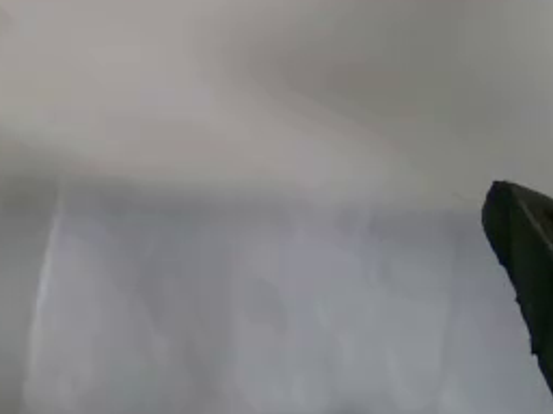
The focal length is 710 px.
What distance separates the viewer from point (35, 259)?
901mm

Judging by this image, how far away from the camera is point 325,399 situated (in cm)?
74.5

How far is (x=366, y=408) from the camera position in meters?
0.725

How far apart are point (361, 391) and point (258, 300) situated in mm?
150

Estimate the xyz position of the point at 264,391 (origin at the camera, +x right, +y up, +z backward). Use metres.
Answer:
(-0.016, -0.202, -0.778)

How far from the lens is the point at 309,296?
773 mm

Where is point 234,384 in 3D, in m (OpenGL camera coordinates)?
(-0.050, -0.201, -0.796)

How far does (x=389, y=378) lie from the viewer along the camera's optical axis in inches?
28.34

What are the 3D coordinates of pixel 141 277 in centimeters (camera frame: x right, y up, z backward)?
(-17.2, -8.8, -87.7)

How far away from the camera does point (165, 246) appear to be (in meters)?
0.871

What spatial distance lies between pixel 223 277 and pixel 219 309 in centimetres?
3.8

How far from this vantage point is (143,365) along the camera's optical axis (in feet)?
2.806

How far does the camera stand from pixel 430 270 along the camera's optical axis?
2.356 ft

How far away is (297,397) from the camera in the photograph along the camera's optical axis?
760 millimetres

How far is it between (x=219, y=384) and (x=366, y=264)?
220mm

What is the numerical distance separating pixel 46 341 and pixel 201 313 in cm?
24.9
